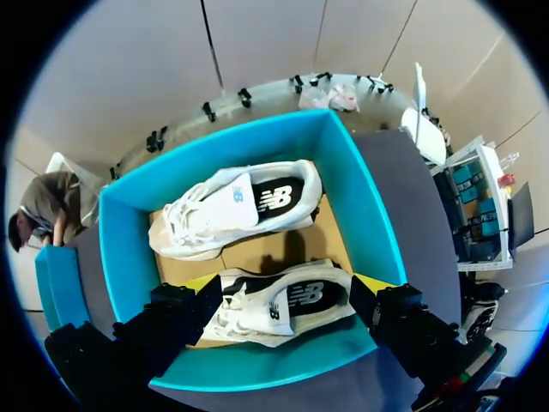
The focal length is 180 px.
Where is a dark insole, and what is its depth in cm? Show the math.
Position in the image: (277, 195)
Edges: (275, 178), (284, 212)
Size in the image = √((284 − 275)² + (212 − 178)²) = 35 px
Actual size ≈ 4.7 cm
Distance from the camera = focal length × actual size / size in the image = 180 × 4.7 / 35 = 24.2 cm
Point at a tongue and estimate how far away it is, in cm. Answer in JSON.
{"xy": [229, 209], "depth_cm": 20.5}
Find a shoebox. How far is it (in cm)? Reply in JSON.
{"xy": [311, 135], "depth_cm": 25.4}
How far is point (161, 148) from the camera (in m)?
1.198
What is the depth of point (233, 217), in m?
0.203
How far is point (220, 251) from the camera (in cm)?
28.0
